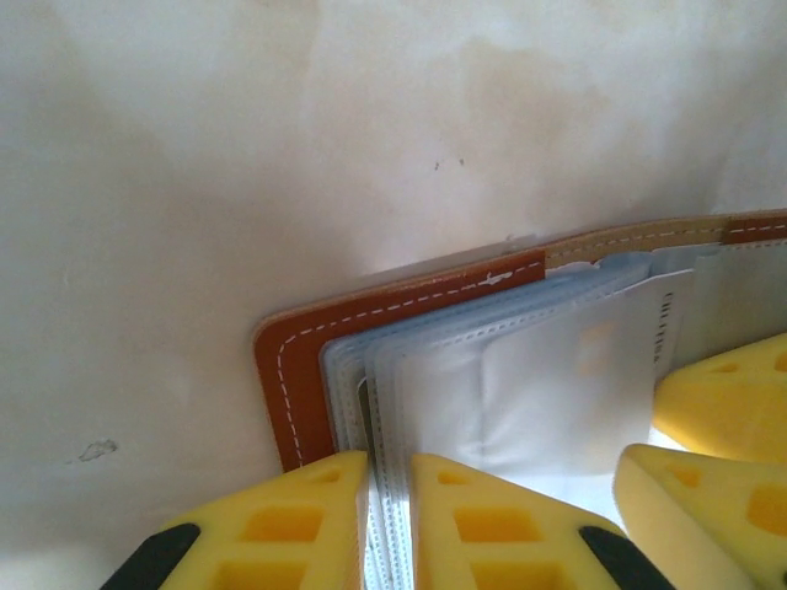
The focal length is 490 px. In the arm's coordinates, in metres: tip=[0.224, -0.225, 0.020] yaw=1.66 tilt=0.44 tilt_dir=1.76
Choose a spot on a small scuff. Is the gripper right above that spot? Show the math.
Small scuff: pixel (100, 448)
Where the gripper would land: (388, 473)
Error right in the picture ~ -0.047 m
Error up in the picture ~ 0.016 m
Picture right, in the arm's axes = (cos(yaw), sin(yaw)) = (cos(1.66), sin(1.66)) = (-0.089, 0.996)
Picture up, in the arm's axes = (-sin(yaw), cos(yaw)) = (-0.996, -0.089)
Move = error right * picture right + error up * picture up = -0.047 * (-0.089, 0.996) + 0.016 * (-0.996, -0.089) = (-0.012, -0.048) m
Goal = tip + move = (0.224, -0.225) + (-0.012, -0.048) = (0.212, -0.273) m
Length of the move = sqrt((-0.012)**2 + (-0.048)**2) = 0.049 m
Lined up (within 0.02 m)? 0.049 >= 0.02, so no
